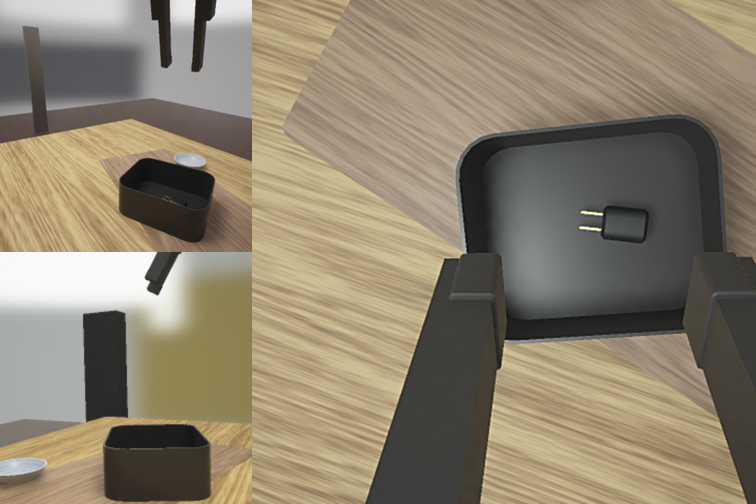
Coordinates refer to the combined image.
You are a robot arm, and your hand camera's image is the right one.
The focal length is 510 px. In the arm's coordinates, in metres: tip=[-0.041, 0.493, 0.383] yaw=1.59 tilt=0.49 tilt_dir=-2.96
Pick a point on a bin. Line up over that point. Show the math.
Bin: pixel (573, 265)
Spot straight below the gripper: (598, 230)
Error right in the picture ≈ -0.022 m
Error up in the picture ≈ -0.032 m
Picture right, in the arm's axes = (cos(yaw), sin(yaw)) = (cos(1.59), sin(1.59)) = (-0.019, 1.000)
Picture up, in the arm's axes = (-sin(yaw), cos(yaw)) = (-1.000, -0.019)
Move = error right × picture right + error up × picture up = -0.022 × (-0.019, 1.000) + (-0.032) × (-1.000, -0.019) = (0.032, -0.021) m
Target = tip + move = (-0.041, 0.493) + (0.032, -0.021) = (-0.009, 0.472) m
Distance to move = √(0.032² + (-0.021)²) = 0.038 m
Lined up before moving (within 0.02 m)? 0.038 ≥ 0.02, so no
